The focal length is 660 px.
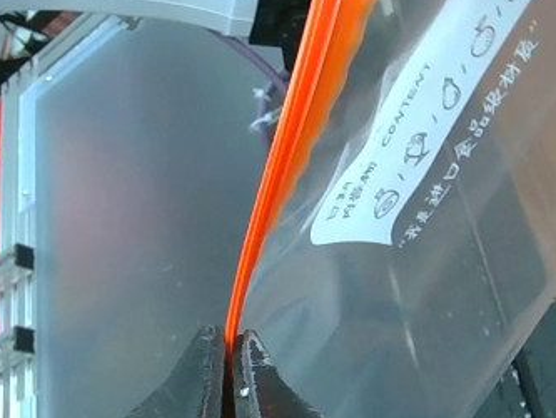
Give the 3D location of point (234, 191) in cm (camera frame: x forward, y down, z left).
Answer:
(62.0, -1.6, 4.2)

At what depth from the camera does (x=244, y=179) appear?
617 millimetres

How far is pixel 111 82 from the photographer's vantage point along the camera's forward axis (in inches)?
32.17

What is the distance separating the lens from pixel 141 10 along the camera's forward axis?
45.2cm

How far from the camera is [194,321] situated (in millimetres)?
599

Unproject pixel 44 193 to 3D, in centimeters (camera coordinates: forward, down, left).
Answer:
(83.7, -2.0, 30.3)

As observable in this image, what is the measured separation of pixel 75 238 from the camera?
0.762m

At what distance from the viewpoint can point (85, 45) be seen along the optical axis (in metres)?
0.881

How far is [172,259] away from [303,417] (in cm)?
56.6

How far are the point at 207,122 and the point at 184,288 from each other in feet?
0.567

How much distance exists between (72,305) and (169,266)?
15.8 centimetres

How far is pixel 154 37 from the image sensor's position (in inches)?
30.98

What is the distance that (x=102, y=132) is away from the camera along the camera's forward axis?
0.794 meters

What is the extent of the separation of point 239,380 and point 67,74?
33.91 inches

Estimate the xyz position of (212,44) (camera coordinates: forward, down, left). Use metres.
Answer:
(0.713, -0.175, 0.071)

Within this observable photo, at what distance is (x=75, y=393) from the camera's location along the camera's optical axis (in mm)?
673
